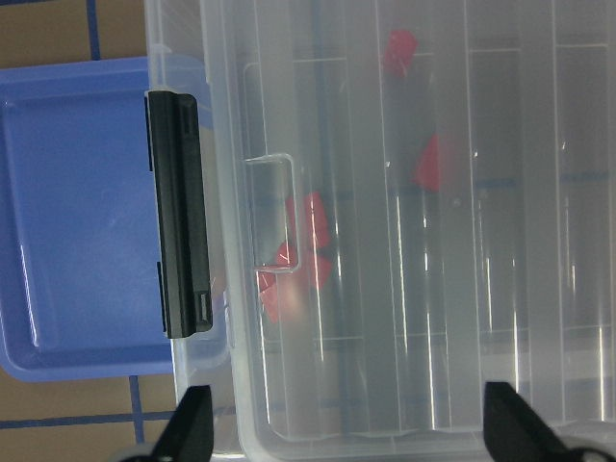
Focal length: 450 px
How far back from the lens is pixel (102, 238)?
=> 0.483 metres
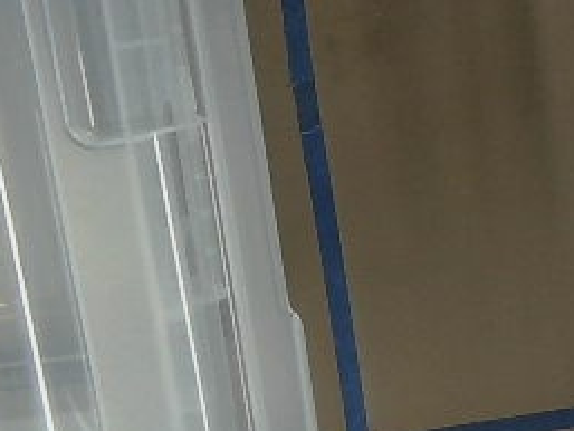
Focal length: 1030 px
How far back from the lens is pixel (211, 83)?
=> 0.294 metres
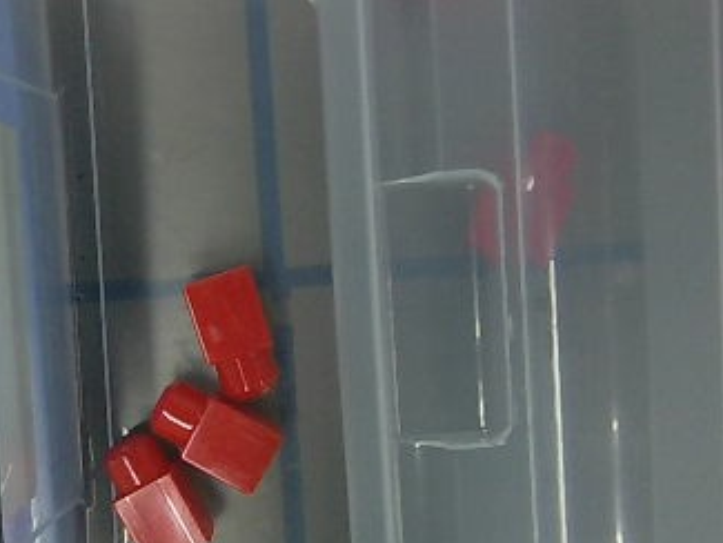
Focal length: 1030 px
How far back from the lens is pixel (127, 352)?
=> 0.470 metres
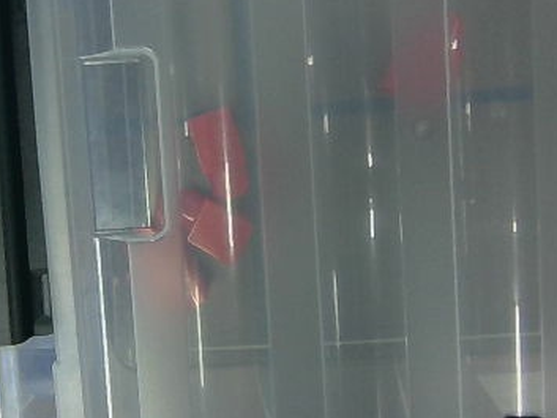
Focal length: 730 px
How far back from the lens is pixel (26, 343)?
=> 0.283 metres
